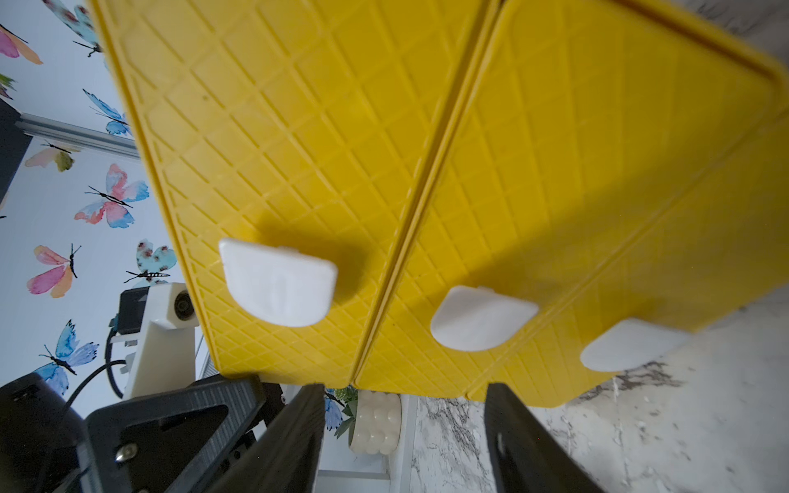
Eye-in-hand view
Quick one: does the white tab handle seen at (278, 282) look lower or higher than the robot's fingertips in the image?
The white tab handle seen at (278, 282) is higher in the image.
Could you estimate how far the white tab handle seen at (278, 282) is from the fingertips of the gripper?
My estimate: 5.5 centimeters.
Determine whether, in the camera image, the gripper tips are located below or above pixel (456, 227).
The gripper tips appear below pixel (456, 227) in the camera image.
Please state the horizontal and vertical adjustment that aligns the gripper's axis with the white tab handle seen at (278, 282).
Move the gripper 3.8 centimeters to the left and 3.8 centimeters up.
